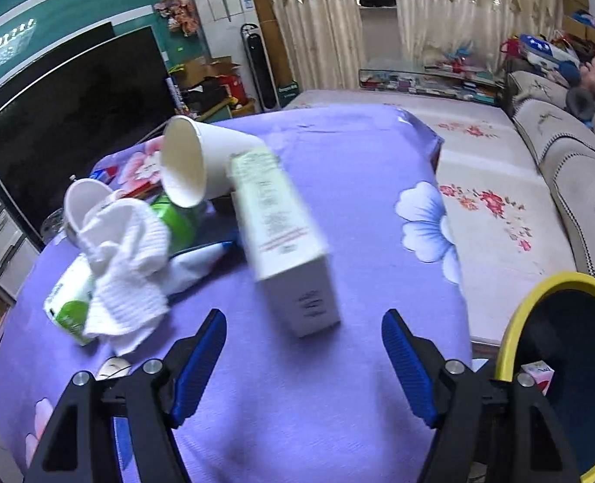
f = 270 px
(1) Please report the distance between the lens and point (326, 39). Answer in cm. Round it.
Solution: 202 centimeters
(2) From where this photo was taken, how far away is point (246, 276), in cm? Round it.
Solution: 20 centimeters
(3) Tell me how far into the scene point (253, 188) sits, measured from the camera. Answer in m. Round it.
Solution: 0.16 meters
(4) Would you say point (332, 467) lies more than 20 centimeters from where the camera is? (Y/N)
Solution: N
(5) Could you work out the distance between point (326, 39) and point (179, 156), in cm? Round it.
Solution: 264 centimeters
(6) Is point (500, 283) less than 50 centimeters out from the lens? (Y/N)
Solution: N
